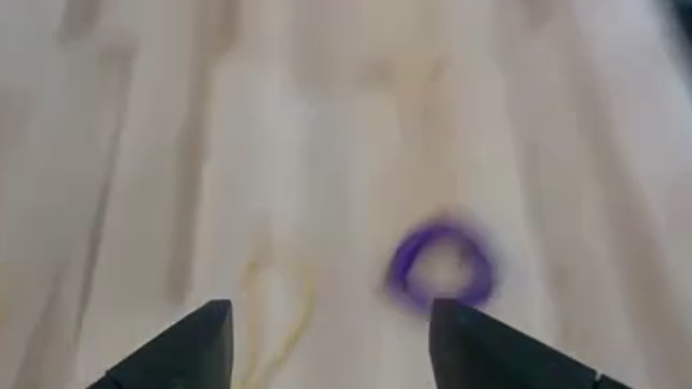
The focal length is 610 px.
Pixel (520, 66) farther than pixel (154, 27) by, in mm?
53
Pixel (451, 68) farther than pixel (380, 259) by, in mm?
83
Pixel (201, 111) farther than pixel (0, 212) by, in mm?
57
